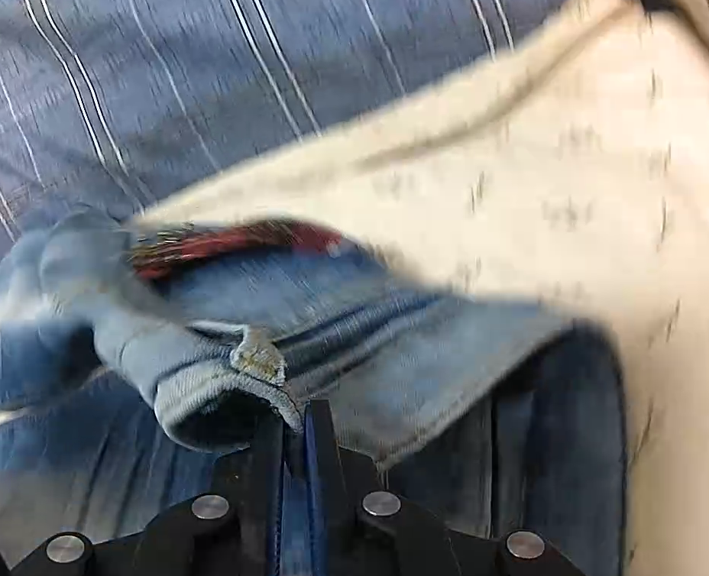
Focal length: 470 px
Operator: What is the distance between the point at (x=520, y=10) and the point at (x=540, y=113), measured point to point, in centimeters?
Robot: 8.6 centimeters
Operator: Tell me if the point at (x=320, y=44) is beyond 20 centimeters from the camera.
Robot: yes
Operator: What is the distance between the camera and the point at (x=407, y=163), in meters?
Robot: 0.305 meters
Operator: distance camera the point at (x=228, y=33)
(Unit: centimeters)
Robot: 31.7 centimeters
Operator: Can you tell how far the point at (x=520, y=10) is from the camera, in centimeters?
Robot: 28.2 centimeters
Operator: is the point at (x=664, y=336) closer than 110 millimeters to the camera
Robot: no
